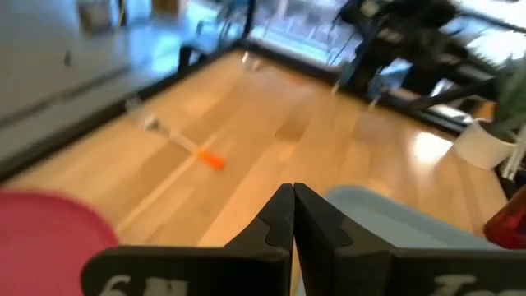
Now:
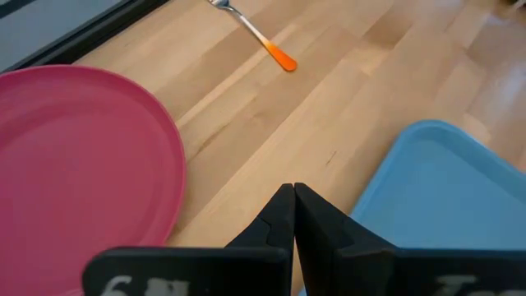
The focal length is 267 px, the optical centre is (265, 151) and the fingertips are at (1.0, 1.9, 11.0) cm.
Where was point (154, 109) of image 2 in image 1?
[87, 216]
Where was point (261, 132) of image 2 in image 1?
[202, 223]
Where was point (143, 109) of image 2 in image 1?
[79, 219]
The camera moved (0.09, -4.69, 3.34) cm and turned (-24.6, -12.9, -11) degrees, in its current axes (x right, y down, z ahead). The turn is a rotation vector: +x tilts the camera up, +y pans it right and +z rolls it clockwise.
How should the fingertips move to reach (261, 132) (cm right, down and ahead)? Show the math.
In image 1: (202, 223)
Lens distortion: small
Corrected for the turn = (202, 223) rotated by (24.6, 12.9, 11) degrees = (263, 99)
Parallax in y = 99 - 132 = -33 px
Pixels from centre = 99 - 151 = -52 px
Depth = (focal length · move down - pixels from centre · move ahead) / parallax = (267 · (-4.69) - (-52) · 3.34) / (-33) = (-1252.23 - (-173.68)) / (-33) = -1078.55 / (-33) = 32.7 cm
Right of the camera = (x - centre x) · depth / focal length = (261 - 265) · 32.7 / 267 = -0.5 cm
Down from the camera = (y - centre y) · depth / focal length = (132 - 151) · 32.7 / 267 = -2.3 cm
From the fingertips = (right, down, depth) - fingertips = (-0.5, -2.3, 32.7) - (1.0, 1.9, 11.0) = (-1.5, -4.2, 21.7) cm
Is that point where the fingertips would close? no
